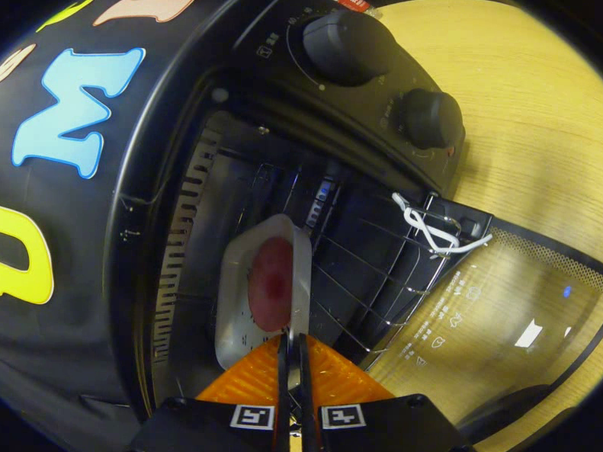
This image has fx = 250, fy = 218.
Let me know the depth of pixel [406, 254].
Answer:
14.5 centimeters
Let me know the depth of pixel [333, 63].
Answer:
6.8 centimeters
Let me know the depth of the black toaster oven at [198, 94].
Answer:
6.1 centimeters
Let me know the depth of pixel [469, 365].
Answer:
11.2 centimeters
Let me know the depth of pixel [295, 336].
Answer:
12.7 centimeters
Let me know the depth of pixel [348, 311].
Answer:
17.3 centimeters
